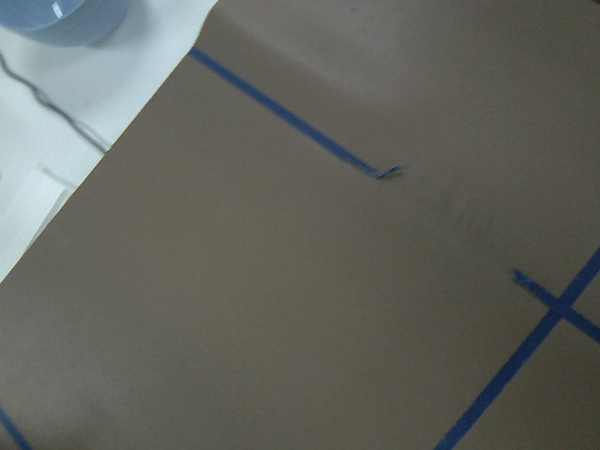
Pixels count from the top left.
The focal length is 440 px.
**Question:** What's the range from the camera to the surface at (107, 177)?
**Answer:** 0.426 m.

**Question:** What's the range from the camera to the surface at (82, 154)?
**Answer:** 0.509 m.

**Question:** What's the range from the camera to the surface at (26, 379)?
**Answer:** 0.406 m.

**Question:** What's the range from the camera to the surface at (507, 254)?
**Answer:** 0.337 m.

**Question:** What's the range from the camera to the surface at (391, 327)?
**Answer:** 0.345 m.

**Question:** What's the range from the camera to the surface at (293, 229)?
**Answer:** 0.376 m.

